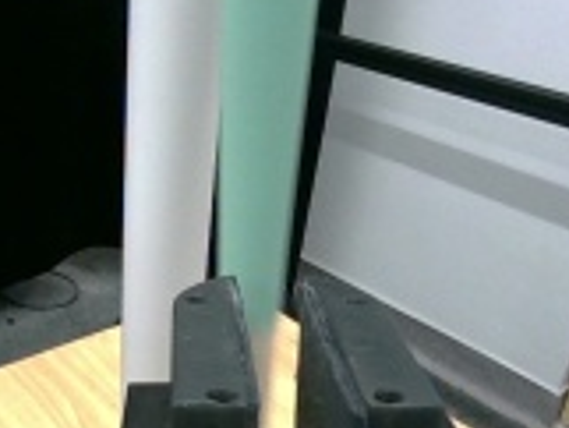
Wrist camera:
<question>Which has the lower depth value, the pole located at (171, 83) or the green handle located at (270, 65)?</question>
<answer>the green handle</answer>
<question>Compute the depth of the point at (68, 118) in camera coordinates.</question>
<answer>169cm</answer>
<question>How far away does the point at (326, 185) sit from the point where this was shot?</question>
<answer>189cm</answer>
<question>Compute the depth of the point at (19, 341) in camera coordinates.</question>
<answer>163cm</answer>
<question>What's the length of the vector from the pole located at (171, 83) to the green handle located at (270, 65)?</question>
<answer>7cm</answer>
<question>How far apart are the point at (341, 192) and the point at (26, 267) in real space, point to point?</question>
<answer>76cm</answer>
